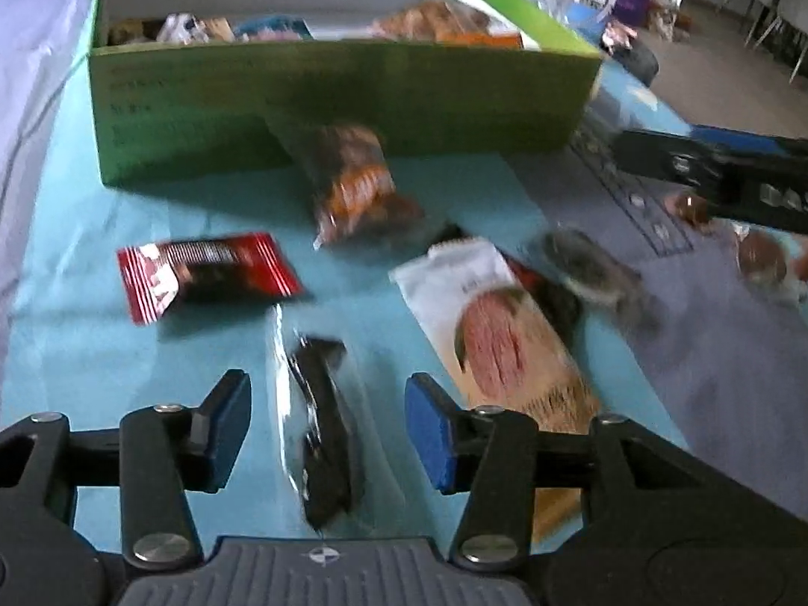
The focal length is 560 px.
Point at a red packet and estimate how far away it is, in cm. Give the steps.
Location: (231, 267)
Opposite edges: (125, 288), (284, 259)
Size in the image = √((284 - 125)² + (288 - 259)²) = 162 px
Real size ≈ 6.4 cm
Distance from the camera = focal length · real size / size in the image = 560 · 6.4 / 162 = 22.1 cm
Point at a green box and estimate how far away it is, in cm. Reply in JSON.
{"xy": [172, 112], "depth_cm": 23.7}
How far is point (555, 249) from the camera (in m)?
0.256
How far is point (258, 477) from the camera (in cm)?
16.5
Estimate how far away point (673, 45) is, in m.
2.451
